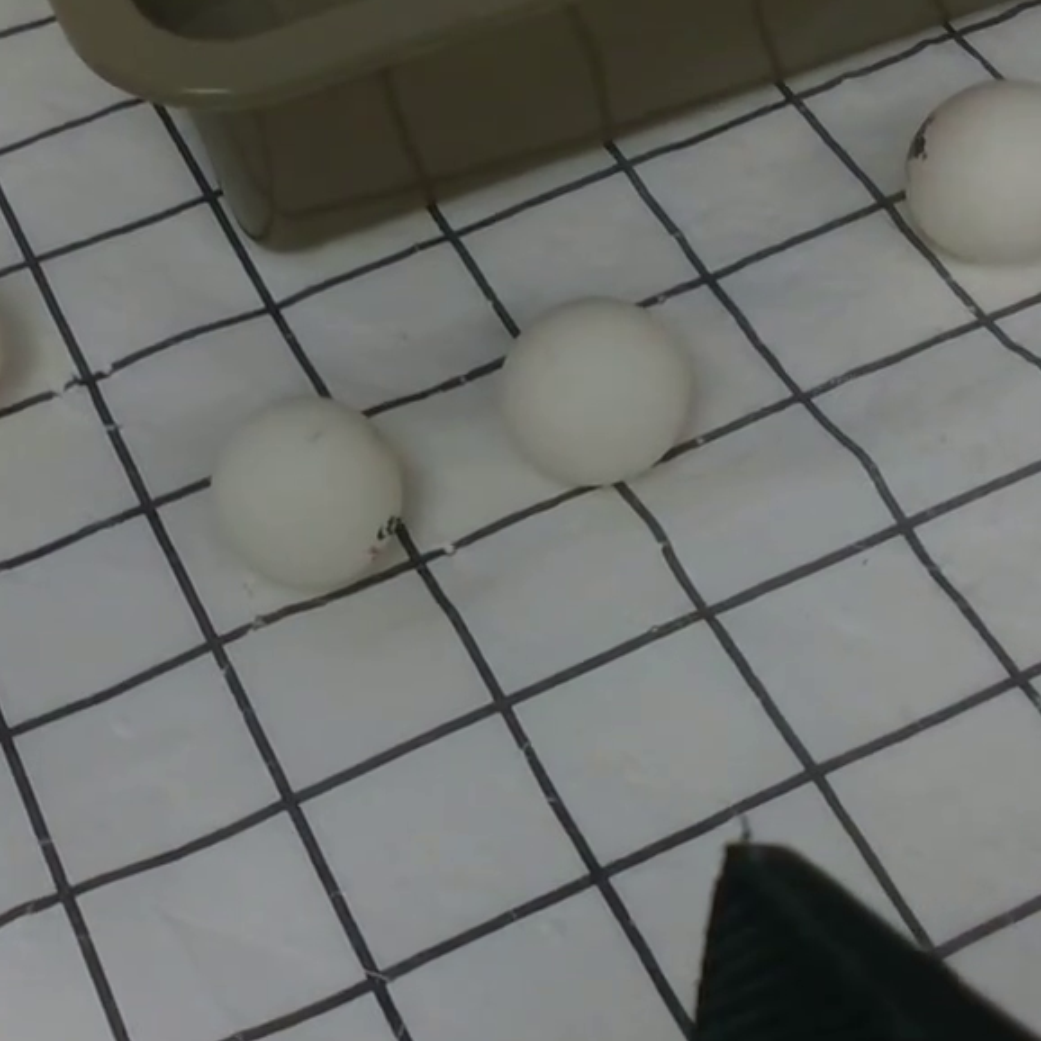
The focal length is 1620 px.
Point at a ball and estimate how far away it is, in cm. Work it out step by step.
Location: (1004, 148)
Edge pixels: (1001, 81), (1001, 263)
Span in the image = 263 - 81 = 182 px
True span ~ 4.0 cm
Distance from the camera = focal length * true span / span in the image = 1620 * 4.0 / 182 = 35.6 cm
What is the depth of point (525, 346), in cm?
35.0
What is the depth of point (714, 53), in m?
0.386
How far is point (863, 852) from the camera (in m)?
0.317
